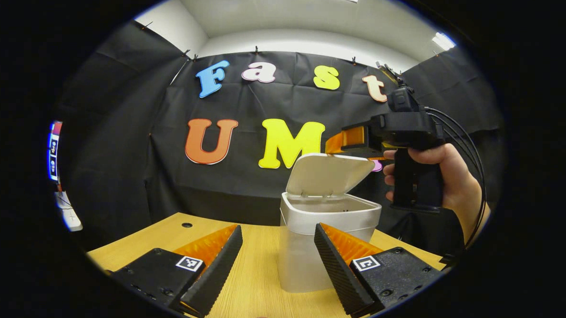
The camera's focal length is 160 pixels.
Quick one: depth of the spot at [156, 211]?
63.0 cm
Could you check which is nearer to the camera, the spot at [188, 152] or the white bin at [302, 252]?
the white bin at [302, 252]
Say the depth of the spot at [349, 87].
85.2 cm
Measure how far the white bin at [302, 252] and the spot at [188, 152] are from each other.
76.7 cm
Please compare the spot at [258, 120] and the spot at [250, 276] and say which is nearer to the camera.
the spot at [250, 276]
